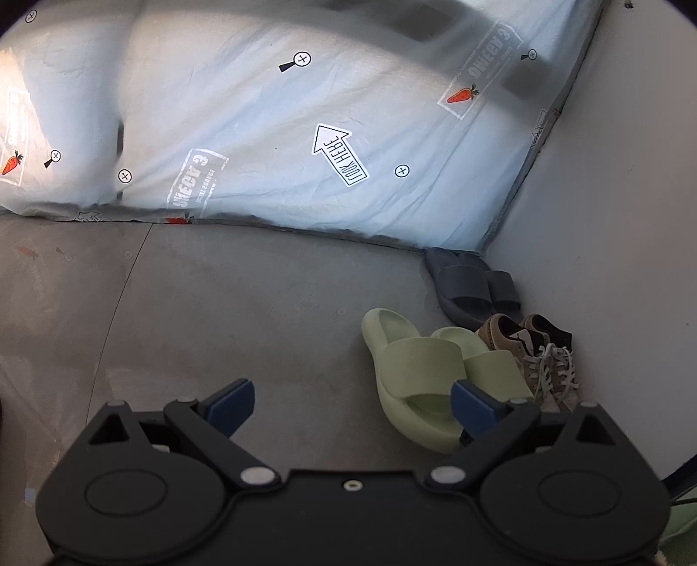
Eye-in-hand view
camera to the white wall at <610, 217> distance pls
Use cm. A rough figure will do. Approx. 48 centimeters
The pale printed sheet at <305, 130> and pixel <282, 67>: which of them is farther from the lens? The pale printed sheet at <305, 130>
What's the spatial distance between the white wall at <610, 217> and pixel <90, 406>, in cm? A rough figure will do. Approx. 87 centimeters
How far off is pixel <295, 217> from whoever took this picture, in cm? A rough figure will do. Approx. 62 centimeters
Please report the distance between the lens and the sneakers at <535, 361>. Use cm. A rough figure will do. Approx. 45 centimeters
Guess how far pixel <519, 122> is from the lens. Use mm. Approx. 563 millimeters
